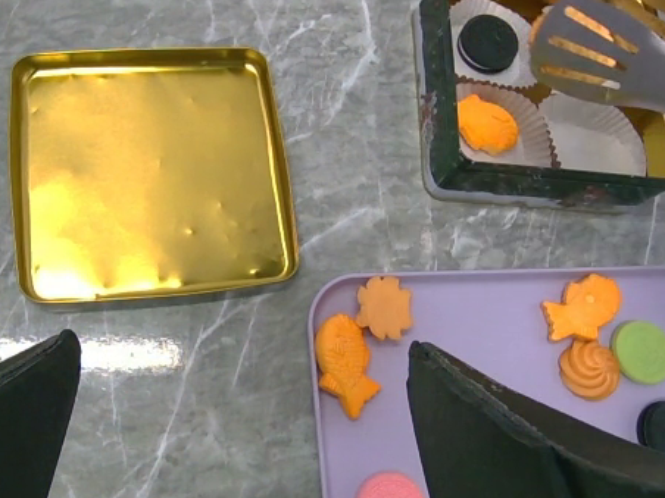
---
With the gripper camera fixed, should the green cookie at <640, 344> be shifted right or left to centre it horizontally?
left
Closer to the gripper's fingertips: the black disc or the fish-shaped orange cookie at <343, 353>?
the fish-shaped orange cookie
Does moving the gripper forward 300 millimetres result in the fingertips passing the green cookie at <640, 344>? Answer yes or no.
yes
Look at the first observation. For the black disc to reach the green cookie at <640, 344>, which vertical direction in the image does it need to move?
down
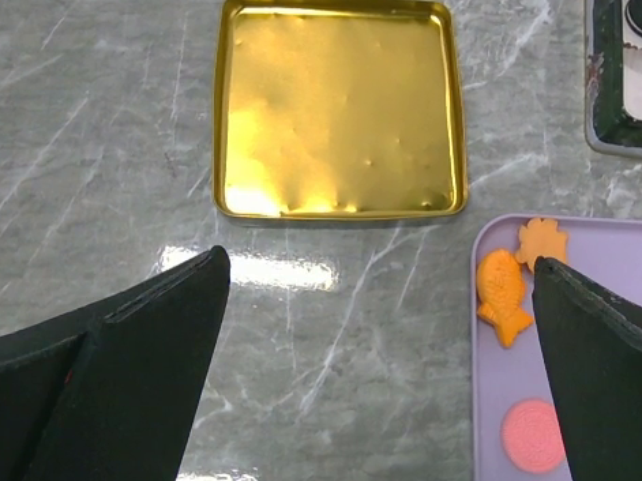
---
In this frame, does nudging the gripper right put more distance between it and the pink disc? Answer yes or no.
no
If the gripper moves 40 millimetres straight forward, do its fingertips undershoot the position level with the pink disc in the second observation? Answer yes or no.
no
